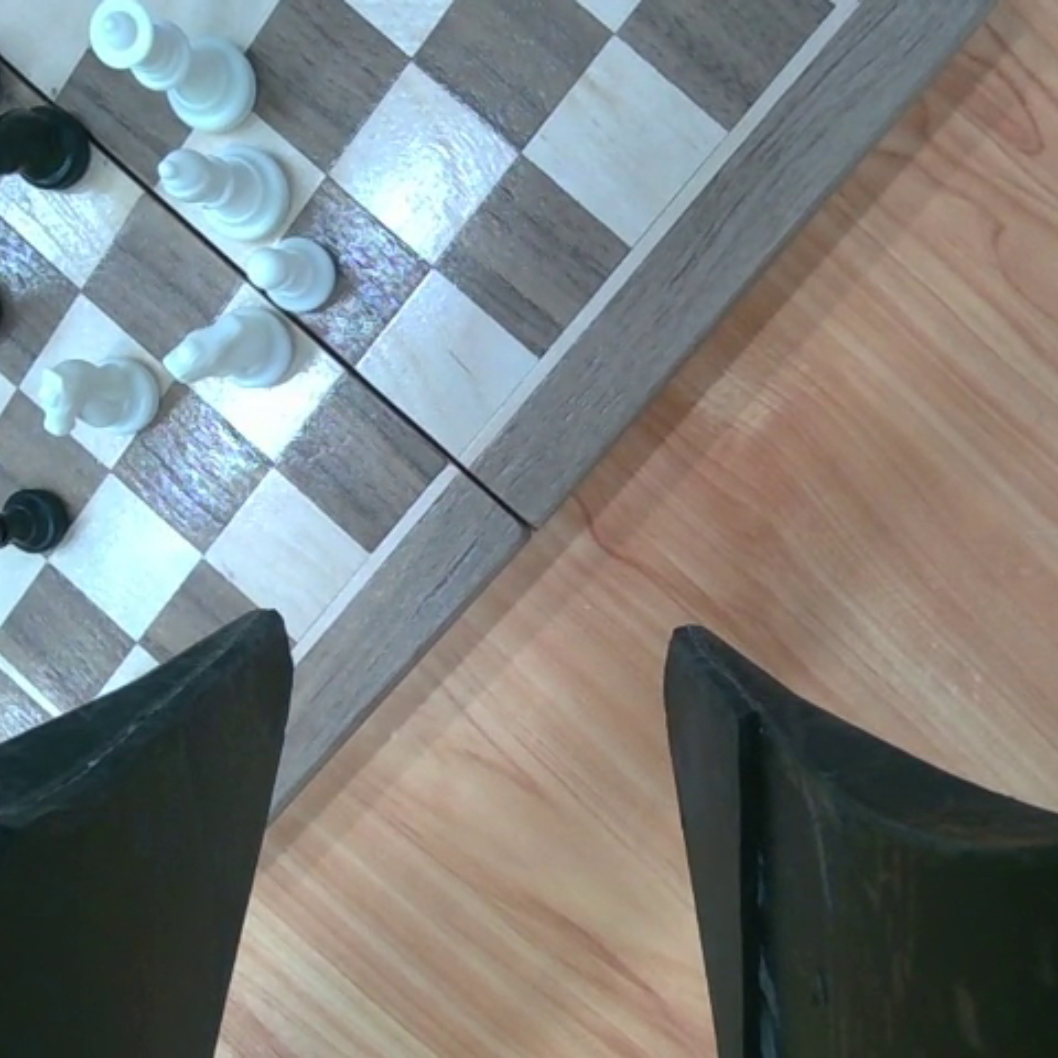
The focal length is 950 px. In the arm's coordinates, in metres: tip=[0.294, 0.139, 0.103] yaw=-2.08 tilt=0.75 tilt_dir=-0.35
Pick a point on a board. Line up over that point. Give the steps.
Board: at (283, 501)
Spot straight below the gripper: (544, 545)
Offset right in the image: about -0.058 m
Offset up in the image: about 0.013 m
Image right, in the arm's axes = (cos(yaw), sin(yaw)) = (cos(-2.08), sin(-2.08)) = (-0.487, -0.873)
Image up, in the arm's axes = (-sin(yaw), cos(yaw)) = (0.873, -0.487)
Move = offset right * image right + offset up * image up = -0.058 * (-0.487, -0.873) + 0.013 * (0.873, -0.487) = (0.040, 0.044) m
Target = tip + move = (0.294, 0.139) + (0.040, 0.044) = (0.334, 0.183) m
Length of the move = sqrt(0.040^2 + 0.044^2) = 0.059 m
Lined up before moving (within 0.02 m)? 0.059 >= 0.02, so no
